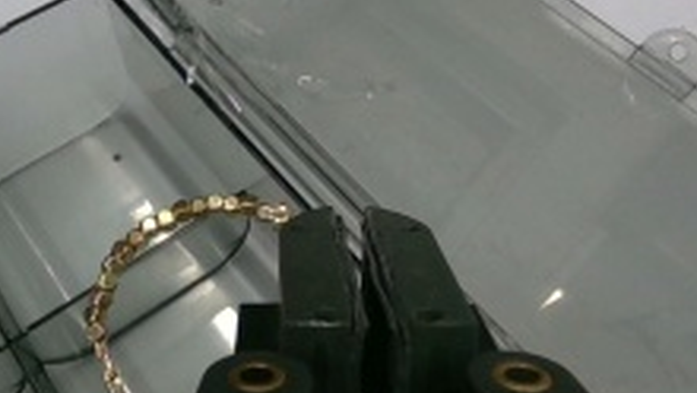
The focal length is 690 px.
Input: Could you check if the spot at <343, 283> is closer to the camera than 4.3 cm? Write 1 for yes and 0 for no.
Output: 0
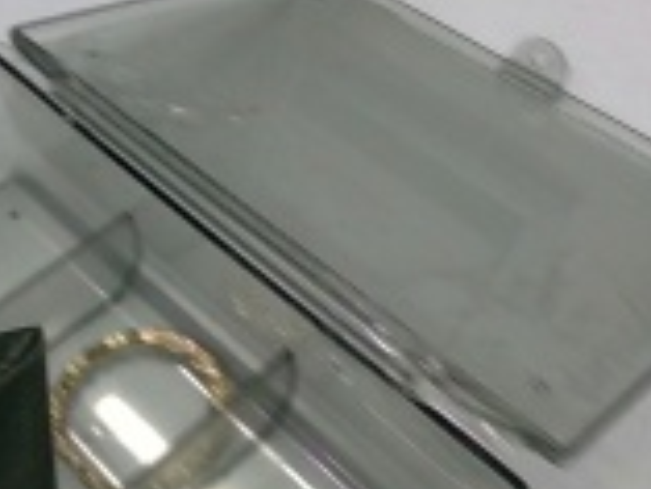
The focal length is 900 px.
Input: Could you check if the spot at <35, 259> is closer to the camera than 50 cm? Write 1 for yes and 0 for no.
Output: 1
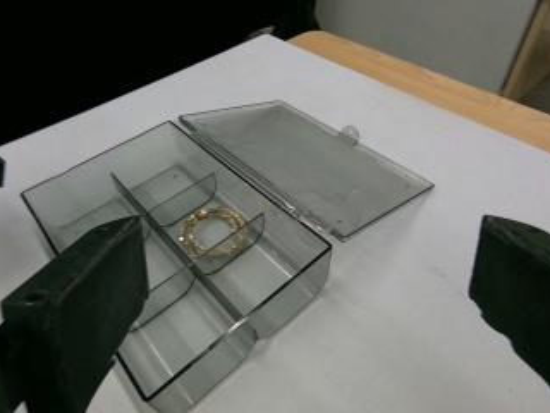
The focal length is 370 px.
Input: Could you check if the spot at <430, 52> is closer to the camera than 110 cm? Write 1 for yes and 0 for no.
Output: 0
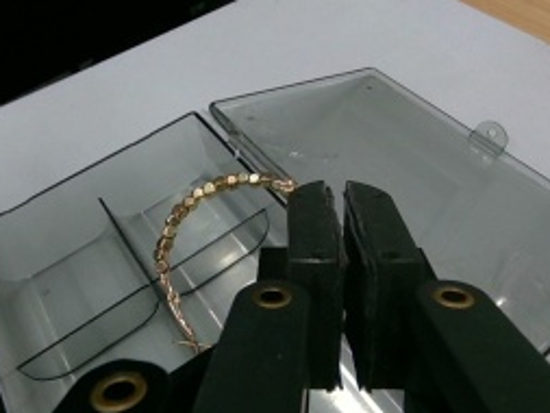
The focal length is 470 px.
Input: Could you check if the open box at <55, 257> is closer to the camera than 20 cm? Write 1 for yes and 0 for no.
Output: 0
